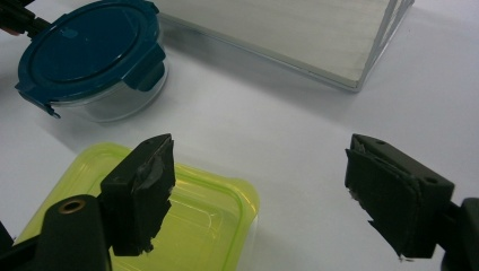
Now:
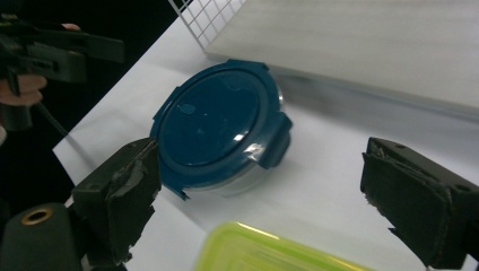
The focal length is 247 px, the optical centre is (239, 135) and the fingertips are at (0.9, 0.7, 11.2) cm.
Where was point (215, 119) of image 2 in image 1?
[94, 44]
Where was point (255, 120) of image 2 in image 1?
[131, 47]
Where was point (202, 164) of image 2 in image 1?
[73, 80]
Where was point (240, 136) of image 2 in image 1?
[114, 59]
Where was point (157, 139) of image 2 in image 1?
[31, 58]
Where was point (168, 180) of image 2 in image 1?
[36, 94]
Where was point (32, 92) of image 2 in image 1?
out of view
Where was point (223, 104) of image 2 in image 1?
[105, 32]
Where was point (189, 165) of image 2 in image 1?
[59, 81]
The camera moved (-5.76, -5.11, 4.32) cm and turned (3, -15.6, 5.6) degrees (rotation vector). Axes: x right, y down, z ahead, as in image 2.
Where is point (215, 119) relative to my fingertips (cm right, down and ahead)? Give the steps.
Same point in image 1: (94, 44)
Lens distortion: small
Corrected for the turn = (94, 44) rotated by (-3, 15.6, -5.6) degrees = (169, 77)
Parallax in x = 169 - 215 = -46 px
Pixels from centre = 169 - 239 = -70 px
Depth = (focal length * move right - pixels from centre * move ahead) / parallax = (247 * (-5.76) - (-70) * 4.32) / (-46) = (-1422.72 - (-302.4)) / (-46) = -1120.32 / (-46) = 24.4 cm
Right of the camera = (x - centre x) * depth / focal length = (215 - 239) * 24.4 / 247 = -2.4 cm
Down from the camera = (y - centre y) * depth / focal length = (119 - 135) * 24.4 / 247 = -1.6 cm
From the fingertips = (right, down, depth) - fingertips = (-2.4, -1.6, 24.4) - (0.9, 0.7, 11.2) = (-3.3, -2.3, 13.2) cm
Between the fingers? no
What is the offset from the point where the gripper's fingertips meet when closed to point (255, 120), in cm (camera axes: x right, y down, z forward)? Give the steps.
Same point in image 1: (131, 47)
Lens distortion: small
Corrected for the turn = (131, 47) rotated by (-3, 15.6, -5.6) degrees = (199, 74)
Parallax in x = 199 - 255 = -56 px
Pixels from centre = 199 - 239 = -40 px
Depth = (focal length * move right - pixels from centre * move ahead) / parallax = (247 * (-5.76) - (-40) * 4.32) / (-56) = (-1422.72 - (-172.8)) / (-56) = -1249.92 / (-56) = 22.3 cm
Right of the camera = (x - centre x) * depth / focal length = (255 - 239) * 22.3 / 247 = 1.4 cm
Down from the camera = (y - centre y) * depth / focal length = (120 - 135) * 22.3 / 247 = -1.4 cm
From the fingertips = (right, down, depth) - fingertips = (1.4, -1.4, 22.3) - (0.9, 0.7, 11.2) = (0.5, -2.1, 11.1) cm
Between the fingers? no
